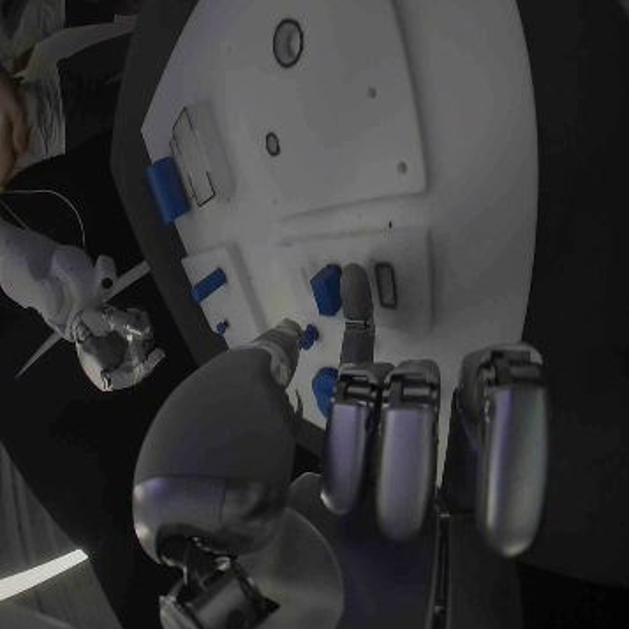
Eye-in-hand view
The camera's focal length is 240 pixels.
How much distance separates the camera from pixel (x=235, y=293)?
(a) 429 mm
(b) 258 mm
b

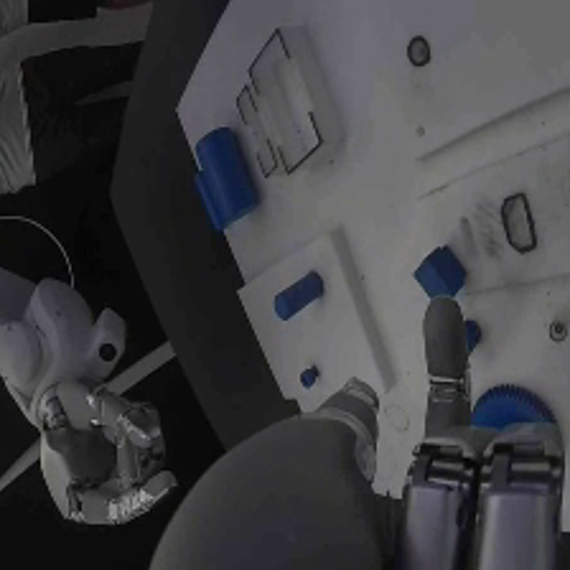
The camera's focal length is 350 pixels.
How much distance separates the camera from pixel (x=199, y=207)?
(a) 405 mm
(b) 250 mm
a

